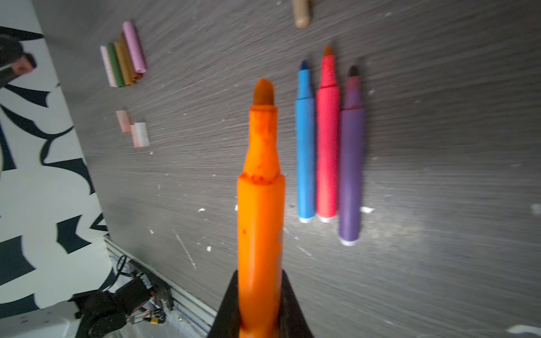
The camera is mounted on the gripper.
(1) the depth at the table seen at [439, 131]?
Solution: approx. 11.4 cm
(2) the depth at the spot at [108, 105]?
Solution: approx. 37.2 cm
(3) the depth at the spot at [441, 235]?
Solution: approx. 12.5 cm
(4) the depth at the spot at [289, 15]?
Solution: approx. 14.5 cm
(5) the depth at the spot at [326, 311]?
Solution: approx. 19.3 cm
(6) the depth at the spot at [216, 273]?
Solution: approx. 29.5 cm
